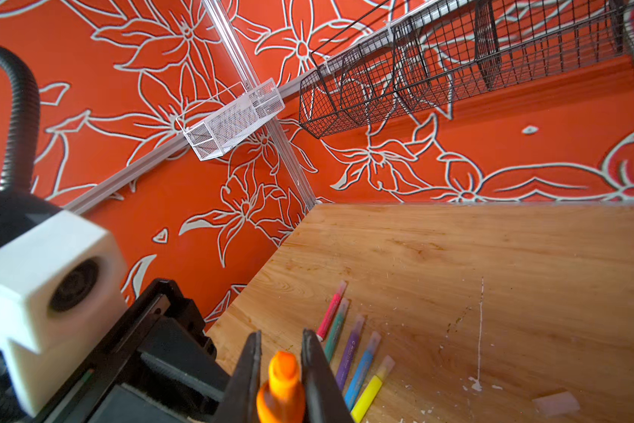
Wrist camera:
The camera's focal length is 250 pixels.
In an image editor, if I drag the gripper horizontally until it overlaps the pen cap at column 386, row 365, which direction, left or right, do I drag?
right
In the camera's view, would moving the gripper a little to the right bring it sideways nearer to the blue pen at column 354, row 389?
yes
